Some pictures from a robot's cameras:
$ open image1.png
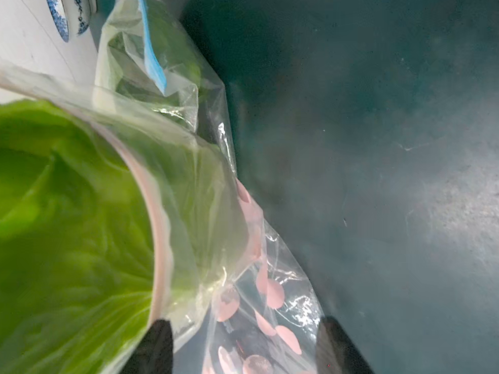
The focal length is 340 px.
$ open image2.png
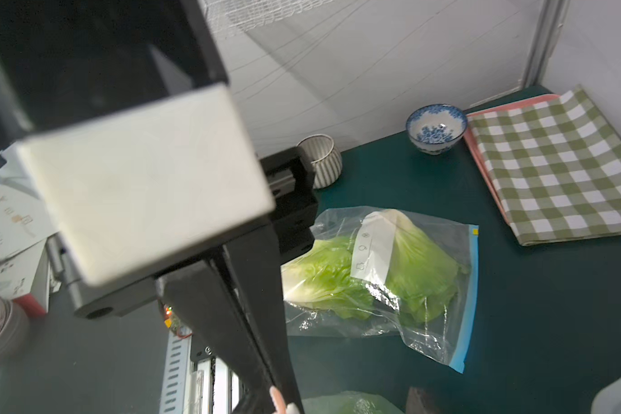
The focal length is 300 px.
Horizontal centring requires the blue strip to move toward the left.
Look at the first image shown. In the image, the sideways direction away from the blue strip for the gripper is right.
